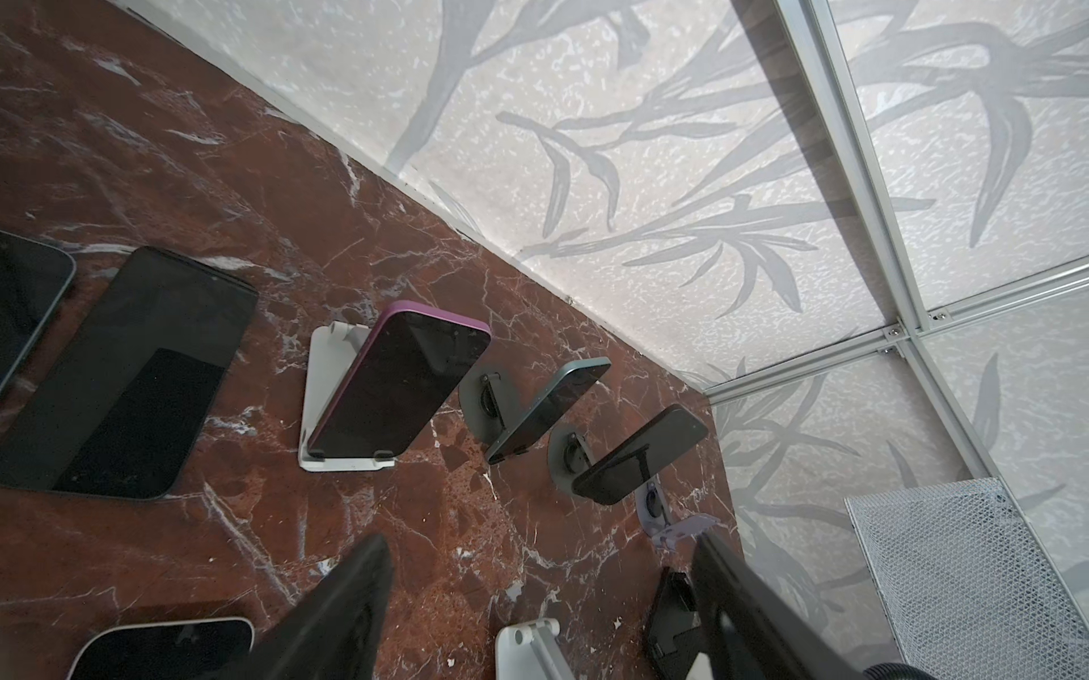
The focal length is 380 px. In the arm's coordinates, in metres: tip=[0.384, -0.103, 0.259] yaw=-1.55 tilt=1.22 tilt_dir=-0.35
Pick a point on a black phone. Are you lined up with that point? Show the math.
Black phone: at (642, 454)
Where the gripper would land, going straight down: (263, 599)
Offset right in the picture ≈ 0.282 m
Offset up in the picture ≈ 0.122 m
Picture right, in the arm's axes = (cos(yaw), sin(yaw)) = (cos(-1.55), sin(-1.55)) = (0.021, -1.000)
Picture up, in the arm's axes = (-sin(yaw), cos(yaw)) = (1.000, 0.021)
Move = offset right × picture right + offset up × picture up = 0.282 × (0.021, -1.000) + 0.122 × (1.000, 0.021) = (0.128, -0.279) m
New position = tip + move = (0.384, -0.103) + (0.128, -0.279) = (0.512, -0.382) m
Distance to move = √(0.128² + (-0.279)²) = 0.307 m
Lined up (within 0.02 m)? 0.307 ≥ 0.02, so no
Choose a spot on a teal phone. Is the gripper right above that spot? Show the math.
Teal phone: at (549, 406)
Where the gripper would land, going straight down: (263, 599)
Offset right in the picture ≈ 0.159 m
Offset up in the picture ≈ 0.141 m
Picture right, in the arm's axes = (cos(yaw), sin(yaw)) = (cos(-1.55), sin(-1.55)) = (0.021, -1.000)
Picture up, in the arm's axes = (-sin(yaw), cos(yaw)) = (1.000, 0.021)
Move = offset right × picture right + offset up × picture up = 0.159 × (0.021, -1.000) + 0.141 × (1.000, 0.021) = (0.144, -0.156) m
New position = tip + move = (0.384, -0.103) + (0.144, -0.156) = (0.528, -0.259) m
Distance to move = √(0.144² + (-0.156)²) = 0.212 m
Lined up (within 0.02 m)? 0.212 ≥ 0.02, so no
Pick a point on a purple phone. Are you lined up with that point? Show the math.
Purple phone: at (400, 383)
Where the gripper would land, going straight down: (263, 599)
Offset right in the picture ≈ 0.014 m
Offset up in the picture ≈ 0.108 m
Picture right, in the arm's axes = (cos(yaw), sin(yaw)) = (cos(-1.55), sin(-1.55)) = (0.021, -1.000)
Picture up, in the arm's axes = (-sin(yaw), cos(yaw)) = (1.000, 0.021)
Move = offset right × picture right + offset up × picture up = 0.014 × (0.021, -1.000) + 0.108 × (1.000, 0.021) = (0.108, -0.012) m
New position = tip + move = (0.384, -0.103) + (0.108, -0.012) = (0.492, -0.115) m
Distance to move = √(0.108² + (-0.012)²) = 0.109 m
Lined up (within 0.02 m)? 0.109 ≥ 0.02, so no
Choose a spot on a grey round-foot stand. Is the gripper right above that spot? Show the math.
Grey round-foot stand: at (480, 406)
Where the gripper would land, going straight down: (263, 599)
Offset right in the picture ≈ 0.143 m
Offset up in the picture ≈ 0.166 m
Picture right, in the arm's axes = (cos(yaw), sin(yaw)) = (cos(-1.55), sin(-1.55)) = (0.021, -1.000)
Picture up, in the arm's axes = (-sin(yaw), cos(yaw)) = (1.000, 0.021)
Move = offset right × picture right + offset up × picture up = 0.143 × (0.021, -1.000) + 0.166 × (1.000, 0.021) = (0.169, -0.140) m
New position = tip + move = (0.384, -0.103) + (0.169, -0.140) = (0.553, -0.243) m
Distance to move = √(0.169² + (-0.140)²) = 0.219 m
Lined up (within 0.02 m)? 0.219 ≥ 0.02, so no
